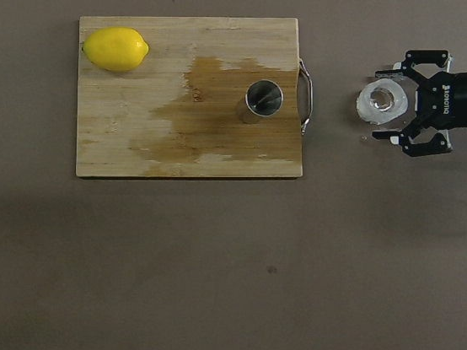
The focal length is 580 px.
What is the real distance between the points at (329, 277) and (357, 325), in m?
0.079
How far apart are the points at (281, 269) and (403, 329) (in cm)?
19.6
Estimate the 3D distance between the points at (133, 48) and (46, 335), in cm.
43.1
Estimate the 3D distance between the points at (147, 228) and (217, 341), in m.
0.190
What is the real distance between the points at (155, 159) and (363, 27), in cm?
38.3
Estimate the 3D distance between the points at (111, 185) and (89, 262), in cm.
11.6
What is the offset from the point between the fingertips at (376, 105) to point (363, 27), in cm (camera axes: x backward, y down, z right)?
-3.0, -12.1, -0.9
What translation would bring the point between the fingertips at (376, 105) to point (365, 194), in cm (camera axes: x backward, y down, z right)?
0.4, 13.4, -1.8
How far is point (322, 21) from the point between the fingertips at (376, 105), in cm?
15.2
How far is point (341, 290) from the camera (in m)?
0.850
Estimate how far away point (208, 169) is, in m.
0.853
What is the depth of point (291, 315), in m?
0.846
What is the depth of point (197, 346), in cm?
83.2
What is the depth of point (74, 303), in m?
0.843
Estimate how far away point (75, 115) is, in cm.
87.8
